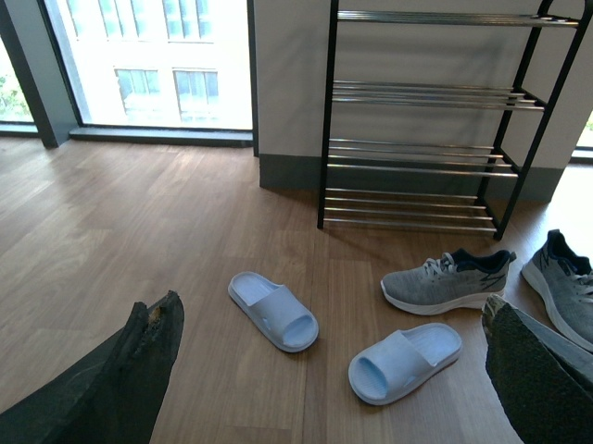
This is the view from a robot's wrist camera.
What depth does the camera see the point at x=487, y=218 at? 104.0 centimeters
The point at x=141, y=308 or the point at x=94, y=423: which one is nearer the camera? the point at x=94, y=423
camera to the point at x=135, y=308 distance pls 8.6 centimeters
